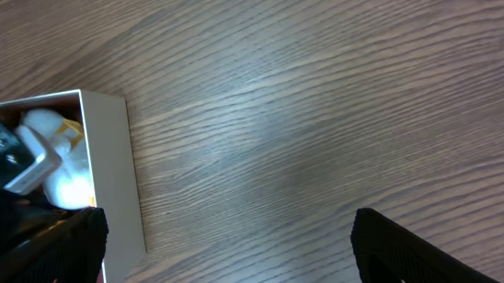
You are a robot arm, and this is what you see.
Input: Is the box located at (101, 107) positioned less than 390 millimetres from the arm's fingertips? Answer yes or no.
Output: Yes.
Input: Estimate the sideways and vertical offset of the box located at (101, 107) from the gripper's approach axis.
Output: 127 millimetres left / 47 millimetres down.
